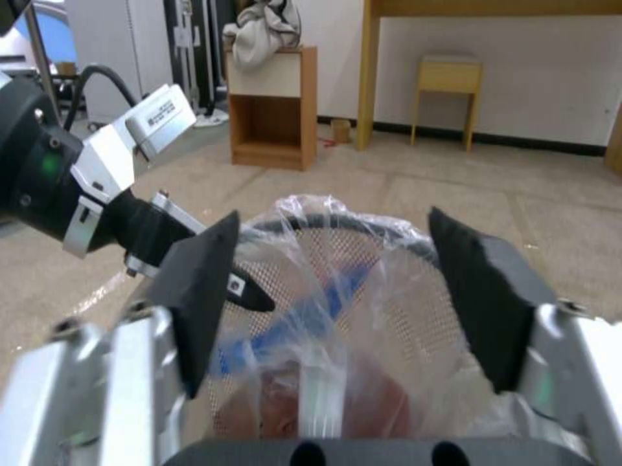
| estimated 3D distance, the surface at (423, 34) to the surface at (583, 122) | 3 ft |
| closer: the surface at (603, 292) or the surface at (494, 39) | The surface at (603, 292) |
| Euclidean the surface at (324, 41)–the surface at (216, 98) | 4 ft |
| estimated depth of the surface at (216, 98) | 9 ft |
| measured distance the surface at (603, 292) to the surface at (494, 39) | 5 ft |
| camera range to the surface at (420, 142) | 7 ft |
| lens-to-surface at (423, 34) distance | 7 ft |
